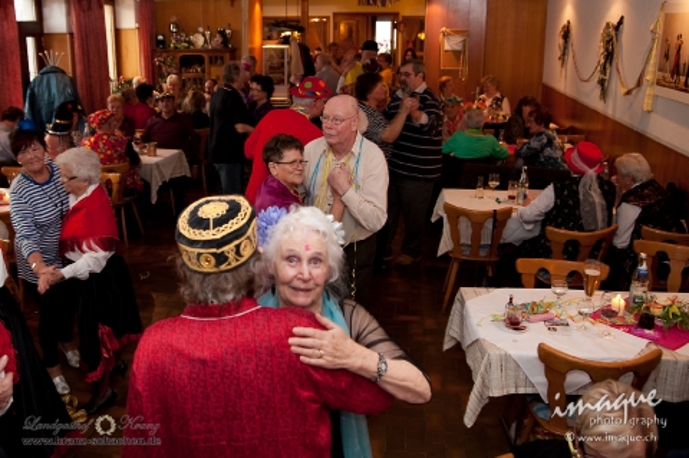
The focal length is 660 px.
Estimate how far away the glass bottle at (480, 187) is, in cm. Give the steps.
Opposite edges: (480, 175), (479, 198)
True span ≈ 19.2 cm
Span in the image = √((480 - 479)² + (198 - 175)²) = 23 px
Depth = focal length · true span / span in the image = 660 · 19.2 / 23 = 551.0 cm
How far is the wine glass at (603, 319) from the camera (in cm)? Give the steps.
Opposite edges: (606, 293), (599, 332)
True span ≈ 19.2 cm
Span in the image = √((606 - 599)² + (332 - 293)²) = 40 px
Depth = focal length · true span / span in the image = 660 · 19.2 / 40 = 316.8 cm
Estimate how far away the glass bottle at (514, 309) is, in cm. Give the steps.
Opposite edges: (512, 294), (512, 328)
True span ≈ 15.7 cm
Span in the image = 328 - 294 = 34 px
Depth = focal length · true span / span in the image = 660 · 15.7 / 34 = 304.8 cm
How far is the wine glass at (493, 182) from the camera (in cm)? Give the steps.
Opposite edges: (493, 172), (493, 190)
True span ≈ 15.4 cm
Span in the image = 190 - 172 = 18 px
Depth = focal length · true span / span in the image = 660 · 15.4 / 18 = 564.7 cm
